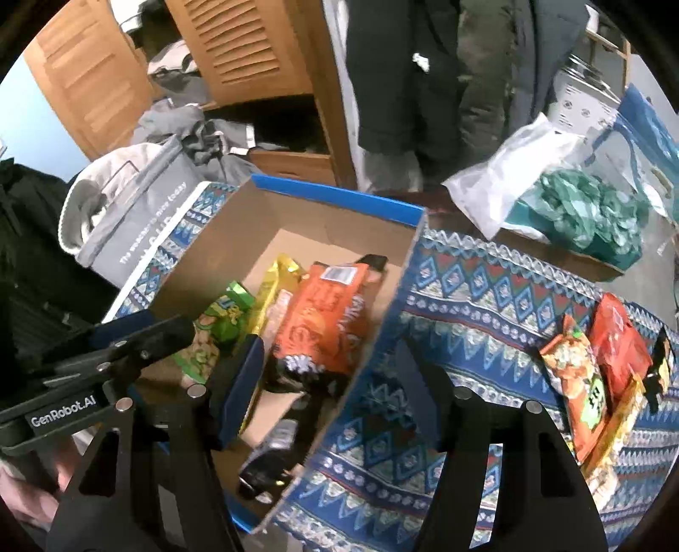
Query: which of the grey bag at (139, 204) and the green snack bag at (217, 330) does the camera see from farther away
Result: the grey bag
Query: How far is the spot at pixel (534, 371) away from the green snack bag at (217, 330) in centimeters?
Result: 36.3 centimetres
Query: What's the camera's distance to the spot at pixel (351, 218) in centimeters?
Result: 28.2 centimetres
Query: Say the depth of the black packet at (271, 459). [centimeters]
Result: 14.9 centimetres
Query: Checking: how far is the spot at pixel (459, 235) from my camera right now in centimeters?
Result: 30.5 centimetres
Query: Which sits further from the lens, the gold packet at (275, 280) or the orange bag at (318, 322)?
Result: the gold packet
Query: please estimate depth for the blue patterned tablecloth at (488, 297)
[centimeters]
Result: 25.2 centimetres
Query: farther from camera: the spot at pixel (491, 376) or the spot at pixel (420, 268)?
Result: the spot at pixel (420, 268)
